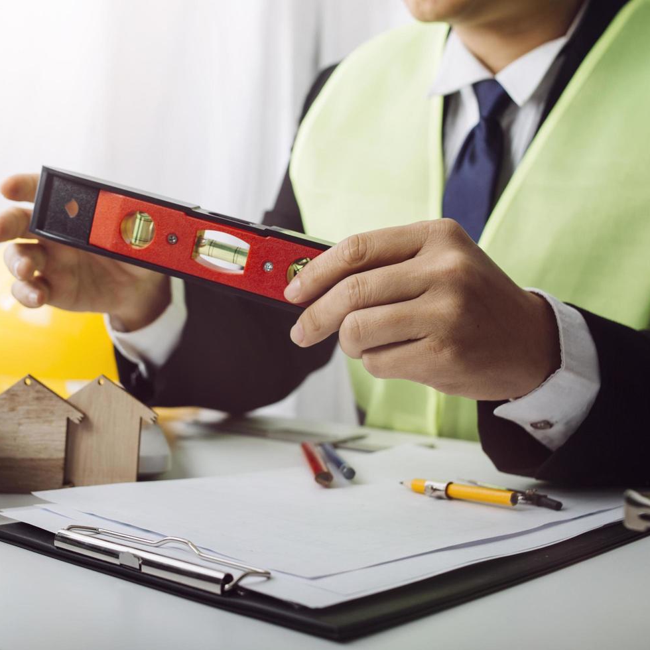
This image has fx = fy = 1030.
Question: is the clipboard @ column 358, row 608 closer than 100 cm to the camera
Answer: yes

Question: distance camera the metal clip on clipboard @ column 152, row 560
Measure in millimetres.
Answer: 508 mm.

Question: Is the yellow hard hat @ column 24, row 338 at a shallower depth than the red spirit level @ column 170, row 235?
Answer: no

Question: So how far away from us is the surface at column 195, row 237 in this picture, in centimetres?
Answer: Around 64.9 cm.

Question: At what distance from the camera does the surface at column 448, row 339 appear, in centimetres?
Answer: Roughly 61.4 cm.

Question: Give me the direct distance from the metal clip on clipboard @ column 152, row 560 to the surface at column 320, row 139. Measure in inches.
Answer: About 33.5 in, straight-line.

